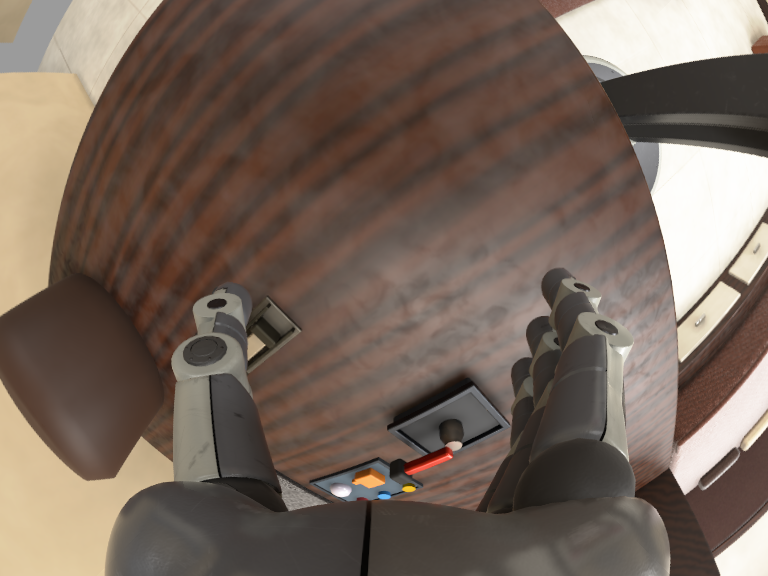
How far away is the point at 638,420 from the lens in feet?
1.275

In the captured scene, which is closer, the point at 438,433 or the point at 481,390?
the point at 481,390

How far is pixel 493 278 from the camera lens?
0.287 metres

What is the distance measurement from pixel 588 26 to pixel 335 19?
4.321 ft

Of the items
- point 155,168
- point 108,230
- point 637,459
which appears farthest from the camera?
point 637,459

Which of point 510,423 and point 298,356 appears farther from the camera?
point 510,423

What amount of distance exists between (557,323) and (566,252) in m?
0.210

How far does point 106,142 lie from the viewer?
0.759 ft

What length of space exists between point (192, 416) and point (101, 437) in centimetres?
40.1

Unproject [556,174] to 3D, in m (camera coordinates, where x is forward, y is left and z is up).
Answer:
(0.239, -0.168, 0.110)

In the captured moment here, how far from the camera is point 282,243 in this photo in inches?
11.15

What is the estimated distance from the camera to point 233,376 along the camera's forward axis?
0.089 metres

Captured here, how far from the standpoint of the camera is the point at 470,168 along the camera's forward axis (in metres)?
0.245

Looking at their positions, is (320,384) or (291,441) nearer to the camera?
(320,384)

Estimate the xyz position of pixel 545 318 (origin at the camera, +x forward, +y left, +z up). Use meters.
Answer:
(0.151, -0.092, -0.017)

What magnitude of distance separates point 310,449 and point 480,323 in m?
0.339

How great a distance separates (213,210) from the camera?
0.271 meters

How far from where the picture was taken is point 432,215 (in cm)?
26.5

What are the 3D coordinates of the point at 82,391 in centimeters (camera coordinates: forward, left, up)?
(22.0, 39.0, -13.4)

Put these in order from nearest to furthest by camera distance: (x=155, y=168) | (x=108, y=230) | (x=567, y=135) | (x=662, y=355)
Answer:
(x=567, y=135), (x=155, y=168), (x=108, y=230), (x=662, y=355)

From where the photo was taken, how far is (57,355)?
0.662 ft

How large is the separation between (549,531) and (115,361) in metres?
0.493

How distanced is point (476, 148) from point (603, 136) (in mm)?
146
